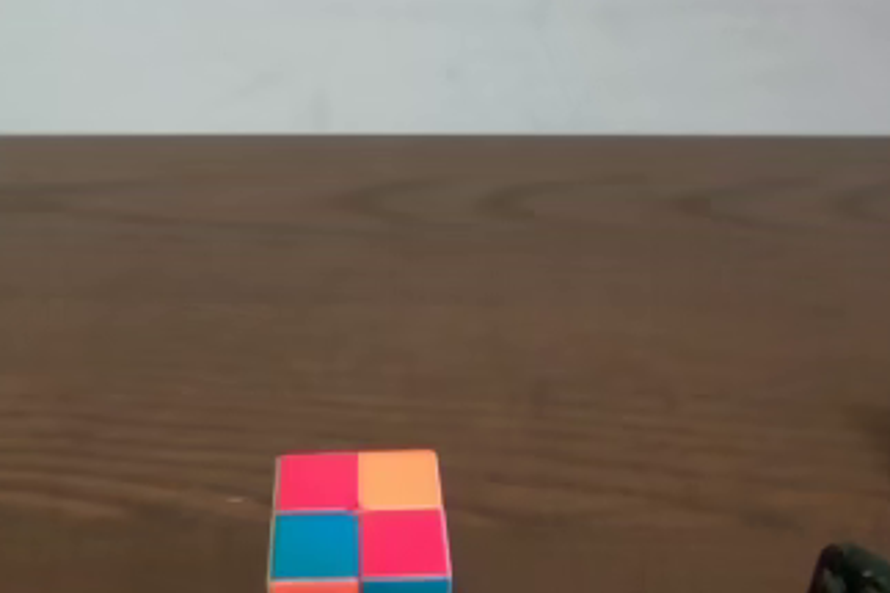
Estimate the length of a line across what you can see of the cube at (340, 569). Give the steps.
Real size ≈ 4.9 cm
Endpoints: (268, 569), (450, 569)
Size in the image = 450 - 268 = 182 px
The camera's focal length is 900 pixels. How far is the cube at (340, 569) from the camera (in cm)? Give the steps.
Depth = focal length * real size / size in the image = 900 * 4.9 / 182 = 24.2 cm
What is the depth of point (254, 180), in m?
0.56
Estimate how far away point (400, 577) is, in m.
0.24
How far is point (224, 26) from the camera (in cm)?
58.1
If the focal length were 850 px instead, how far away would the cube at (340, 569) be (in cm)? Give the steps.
Depth = focal length * real size / size in the image = 850 * 4.9 / 182 = 22.9 cm
